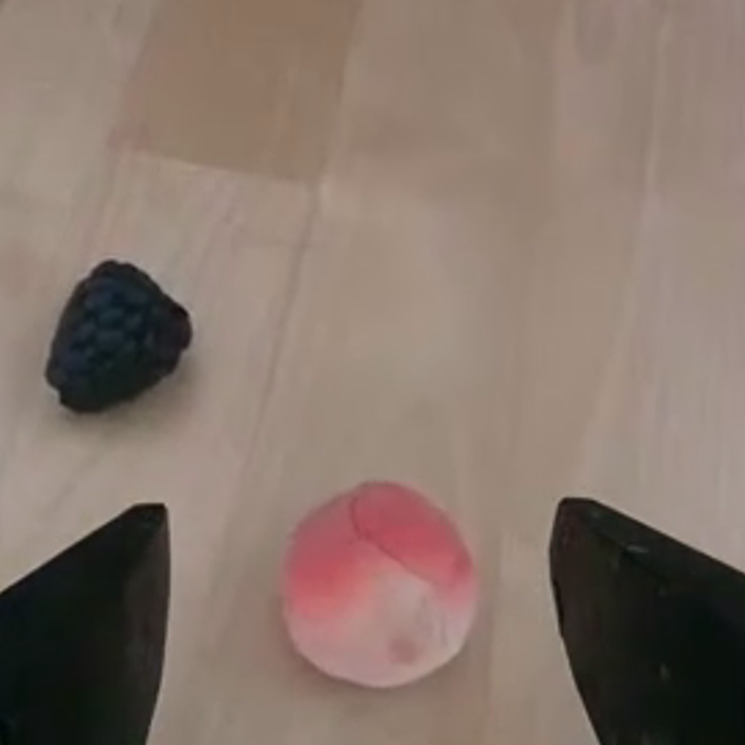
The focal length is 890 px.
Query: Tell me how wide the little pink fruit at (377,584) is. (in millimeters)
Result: 31 mm
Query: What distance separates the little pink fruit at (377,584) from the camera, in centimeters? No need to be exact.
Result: 14 cm
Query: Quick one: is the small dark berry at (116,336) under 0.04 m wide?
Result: yes
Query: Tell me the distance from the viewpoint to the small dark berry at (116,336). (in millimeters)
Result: 150 mm
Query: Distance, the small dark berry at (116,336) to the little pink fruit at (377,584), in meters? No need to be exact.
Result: 0.06 m
